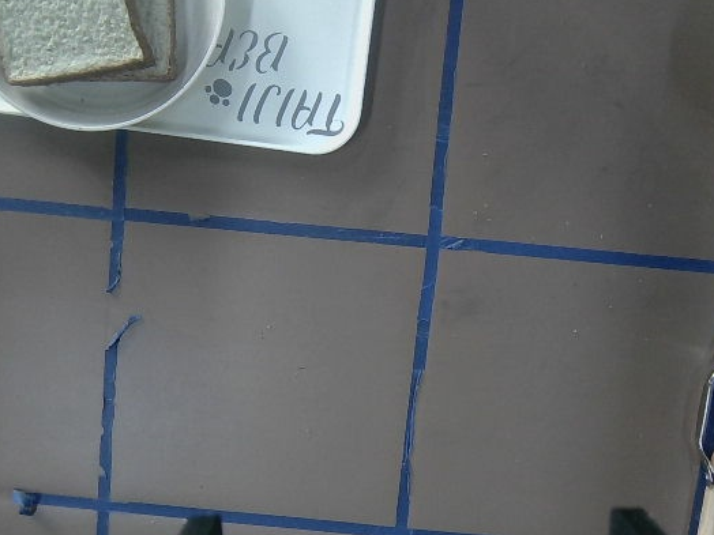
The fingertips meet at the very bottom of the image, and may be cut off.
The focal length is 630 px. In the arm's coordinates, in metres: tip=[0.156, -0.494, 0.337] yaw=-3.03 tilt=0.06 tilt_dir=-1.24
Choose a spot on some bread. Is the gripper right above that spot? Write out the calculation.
Bread: at (67, 25)
Where the gripper would land: (387, 347)
Error right in the picture ≈ -0.219 m
Error up in the picture ≈ 0.236 m
Picture right, in the arm's axes = (cos(yaw), sin(yaw)) = (cos(-3.03), sin(-3.03)) = (-0.994, -0.111)
Picture up, in the arm's axes = (-sin(yaw), cos(yaw)) = (0.111, -0.994)
Move = error right * picture right + error up * picture up = -0.219 * (-0.994, -0.111) + 0.236 * (0.111, -0.994) = (0.244, -0.210) m
Goal = tip + move = (0.156, -0.494) + (0.244, -0.210) = (0.400, -0.704) m
Distance to move = sqrt(0.244^2 + (-0.210)^2) = 0.322 m
Lined up (within 0.02 m)? 0.322 >= 0.02, so no
